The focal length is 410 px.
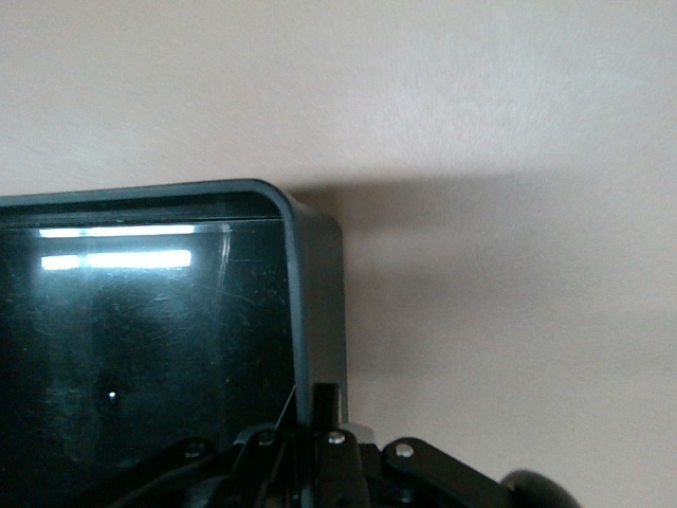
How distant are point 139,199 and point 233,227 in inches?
3.37

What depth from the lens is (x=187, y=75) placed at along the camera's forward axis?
22.5 centimetres

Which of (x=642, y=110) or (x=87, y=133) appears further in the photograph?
(x=87, y=133)

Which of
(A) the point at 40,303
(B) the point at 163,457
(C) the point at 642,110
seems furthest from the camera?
(A) the point at 40,303

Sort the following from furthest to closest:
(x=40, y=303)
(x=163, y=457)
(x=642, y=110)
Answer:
(x=40, y=303)
(x=642, y=110)
(x=163, y=457)

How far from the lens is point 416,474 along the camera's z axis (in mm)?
99

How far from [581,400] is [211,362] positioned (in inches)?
8.29

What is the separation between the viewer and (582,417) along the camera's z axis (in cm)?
22.4

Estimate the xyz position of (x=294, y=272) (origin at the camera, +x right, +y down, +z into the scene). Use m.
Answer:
(-0.014, 0.005, 0.126)

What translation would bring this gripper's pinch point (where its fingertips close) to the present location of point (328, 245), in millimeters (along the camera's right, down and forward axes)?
(5, -64, 16)

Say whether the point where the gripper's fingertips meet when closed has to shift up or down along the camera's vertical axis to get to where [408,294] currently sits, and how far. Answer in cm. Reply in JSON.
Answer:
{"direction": "up", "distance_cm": 3.8}

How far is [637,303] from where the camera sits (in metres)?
0.205

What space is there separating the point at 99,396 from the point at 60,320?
0.055 m

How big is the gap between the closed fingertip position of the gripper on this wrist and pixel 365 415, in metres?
0.097

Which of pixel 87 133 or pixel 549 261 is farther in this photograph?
pixel 87 133

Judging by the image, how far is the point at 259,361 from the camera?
235mm

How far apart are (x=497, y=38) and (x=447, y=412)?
0.656 ft

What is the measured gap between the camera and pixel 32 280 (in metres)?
0.255

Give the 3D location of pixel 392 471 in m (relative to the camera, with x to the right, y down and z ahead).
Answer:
(0.013, 0.056, 0.105)

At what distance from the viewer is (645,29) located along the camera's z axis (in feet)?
0.589

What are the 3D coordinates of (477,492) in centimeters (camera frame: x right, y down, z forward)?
(3.1, 5.4, 9.2)

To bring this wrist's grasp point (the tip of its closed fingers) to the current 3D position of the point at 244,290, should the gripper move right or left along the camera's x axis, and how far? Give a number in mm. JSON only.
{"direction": "left", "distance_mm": 43}

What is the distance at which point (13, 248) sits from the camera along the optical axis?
0.252m

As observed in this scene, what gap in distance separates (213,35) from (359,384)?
0.699ft

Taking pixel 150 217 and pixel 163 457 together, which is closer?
pixel 163 457

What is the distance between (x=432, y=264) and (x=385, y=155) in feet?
0.207

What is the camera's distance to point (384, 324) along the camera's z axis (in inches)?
9.24
